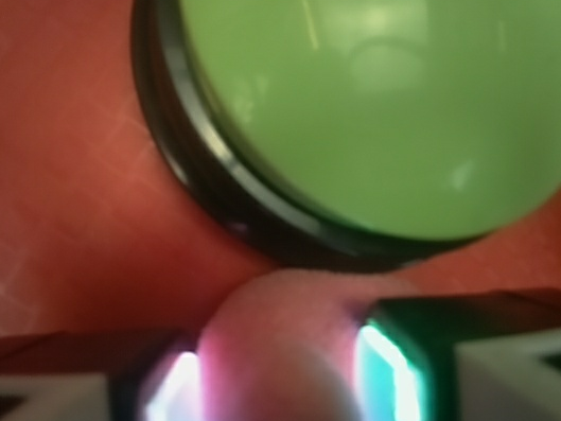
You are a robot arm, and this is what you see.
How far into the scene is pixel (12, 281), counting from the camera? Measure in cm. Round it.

7 cm

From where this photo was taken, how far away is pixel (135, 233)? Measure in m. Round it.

0.08 m

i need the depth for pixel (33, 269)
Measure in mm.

75 mm

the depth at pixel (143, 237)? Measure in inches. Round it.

3 in

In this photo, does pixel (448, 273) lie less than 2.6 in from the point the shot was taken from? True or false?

False

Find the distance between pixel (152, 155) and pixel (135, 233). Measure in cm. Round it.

2 cm

